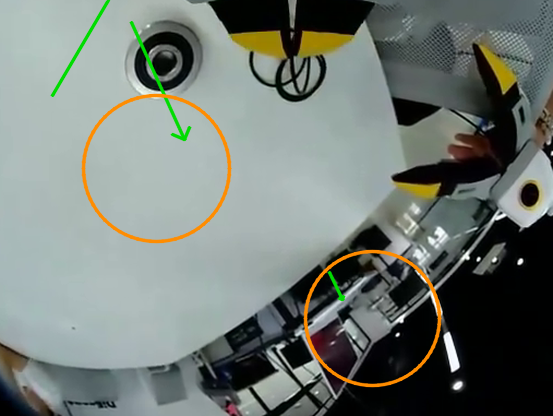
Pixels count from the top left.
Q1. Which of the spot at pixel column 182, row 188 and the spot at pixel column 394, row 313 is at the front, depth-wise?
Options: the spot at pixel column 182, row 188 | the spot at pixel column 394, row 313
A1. the spot at pixel column 182, row 188

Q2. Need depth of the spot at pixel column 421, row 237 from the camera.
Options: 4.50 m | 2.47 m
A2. 4.50 m

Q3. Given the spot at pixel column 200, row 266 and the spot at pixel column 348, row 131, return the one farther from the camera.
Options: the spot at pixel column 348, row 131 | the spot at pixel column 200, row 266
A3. the spot at pixel column 200, row 266

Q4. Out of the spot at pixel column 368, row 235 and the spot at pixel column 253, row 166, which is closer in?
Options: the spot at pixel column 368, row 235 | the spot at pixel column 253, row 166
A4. the spot at pixel column 253, row 166

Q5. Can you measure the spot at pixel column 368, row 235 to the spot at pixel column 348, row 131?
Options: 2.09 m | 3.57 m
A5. 3.57 m

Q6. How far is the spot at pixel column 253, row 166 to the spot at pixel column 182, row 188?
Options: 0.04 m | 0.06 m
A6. 0.06 m

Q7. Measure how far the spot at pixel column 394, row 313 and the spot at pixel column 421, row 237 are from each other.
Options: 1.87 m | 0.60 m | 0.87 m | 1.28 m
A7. 1.87 m

